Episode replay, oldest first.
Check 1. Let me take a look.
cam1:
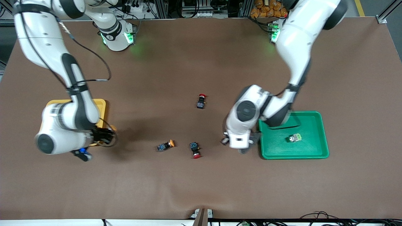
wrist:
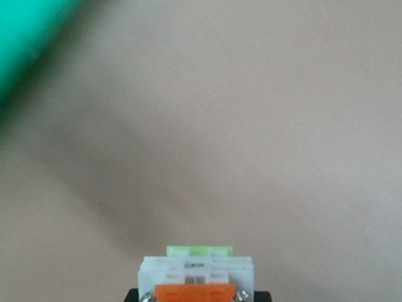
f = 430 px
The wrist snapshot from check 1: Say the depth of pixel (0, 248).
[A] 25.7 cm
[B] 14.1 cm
[A] 25.7 cm
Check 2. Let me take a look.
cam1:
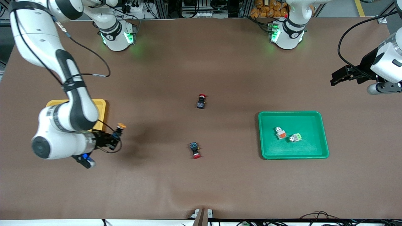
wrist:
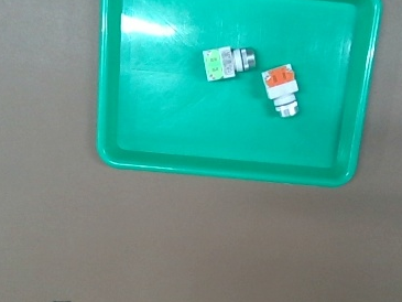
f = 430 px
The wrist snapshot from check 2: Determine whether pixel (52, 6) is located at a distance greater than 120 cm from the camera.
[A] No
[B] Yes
[A] No
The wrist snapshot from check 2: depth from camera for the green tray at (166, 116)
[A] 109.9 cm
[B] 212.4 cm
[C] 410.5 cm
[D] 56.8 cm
[D] 56.8 cm
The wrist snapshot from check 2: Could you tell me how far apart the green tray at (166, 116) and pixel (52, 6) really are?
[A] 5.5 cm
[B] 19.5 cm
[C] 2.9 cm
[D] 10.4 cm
[B] 19.5 cm
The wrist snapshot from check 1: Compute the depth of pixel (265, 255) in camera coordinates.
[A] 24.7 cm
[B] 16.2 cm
[A] 24.7 cm
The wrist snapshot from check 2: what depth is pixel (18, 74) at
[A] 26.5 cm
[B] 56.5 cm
[B] 56.5 cm
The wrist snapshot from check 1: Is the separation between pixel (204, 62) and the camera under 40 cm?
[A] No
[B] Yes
[B] Yes
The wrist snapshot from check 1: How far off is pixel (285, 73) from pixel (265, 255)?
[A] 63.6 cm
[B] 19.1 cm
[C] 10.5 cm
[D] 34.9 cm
[C] 10.5 cm
